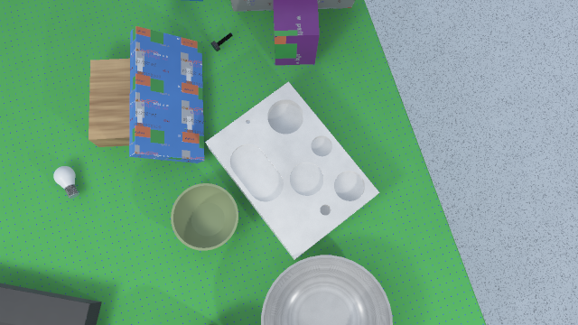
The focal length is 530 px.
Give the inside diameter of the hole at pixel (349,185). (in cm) ~3.9 centimetres
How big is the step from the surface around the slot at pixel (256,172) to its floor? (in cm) ~0.5 centimetres
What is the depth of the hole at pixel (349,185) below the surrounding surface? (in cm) ~0.9 centimetres
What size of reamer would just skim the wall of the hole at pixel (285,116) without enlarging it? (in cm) ~4.6 centimetres
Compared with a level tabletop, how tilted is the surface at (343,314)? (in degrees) ~0 degrees
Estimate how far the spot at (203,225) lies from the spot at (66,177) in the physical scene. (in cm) ~18.3 centimetres
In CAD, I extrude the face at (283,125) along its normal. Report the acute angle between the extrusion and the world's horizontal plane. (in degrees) ~90 degrees
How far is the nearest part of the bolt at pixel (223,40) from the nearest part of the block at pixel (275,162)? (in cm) ~10.4 centimetres
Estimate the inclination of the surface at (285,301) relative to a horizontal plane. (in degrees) ~38 degrees
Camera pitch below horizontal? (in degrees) ~77 degrees
